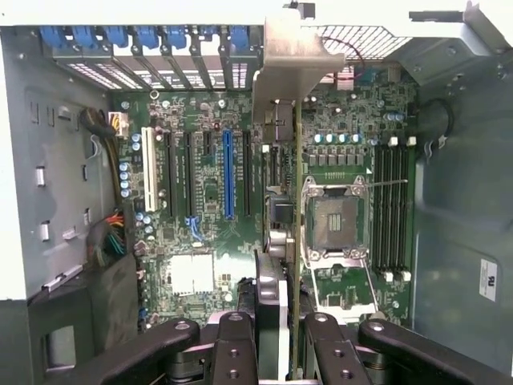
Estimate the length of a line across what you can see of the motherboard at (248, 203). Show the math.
True size ≈ 30.4 cm
Opposite edges: (133, 205), (411, 201)
Size in the image = √((411 − 133)² + (205 − 201)²) = 278 px
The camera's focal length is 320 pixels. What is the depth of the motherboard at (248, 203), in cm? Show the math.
Depth = focal length × true size / size in the image = 320 × 30.4 / 278 = 35.0 cm
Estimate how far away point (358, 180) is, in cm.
34.6
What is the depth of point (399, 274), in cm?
34.1
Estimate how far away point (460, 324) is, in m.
0.28
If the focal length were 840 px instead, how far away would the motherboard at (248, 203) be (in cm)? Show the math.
Depth = focal length × true size / size in the image = 840 × 30.4 / 278 = 91.9 cm
